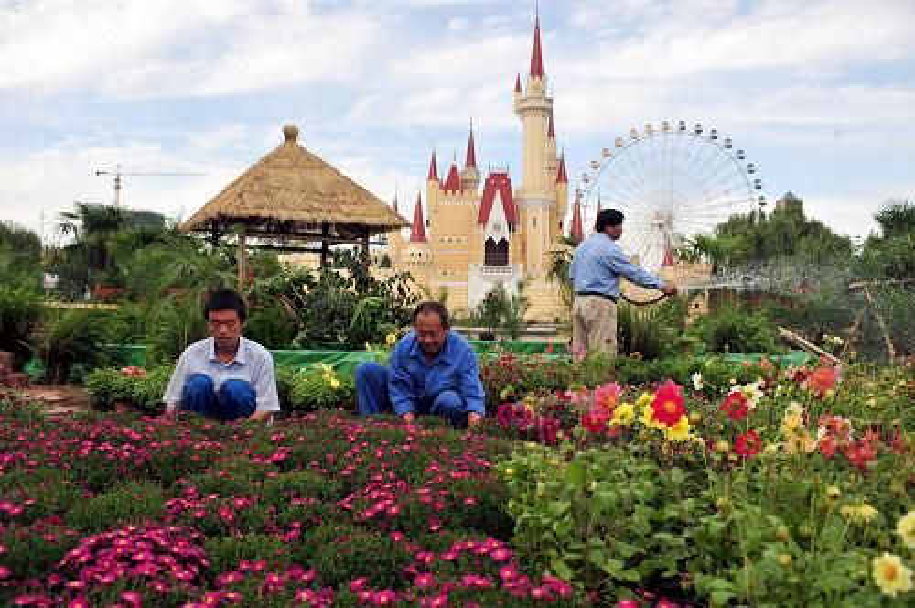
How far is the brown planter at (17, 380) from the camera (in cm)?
858.2
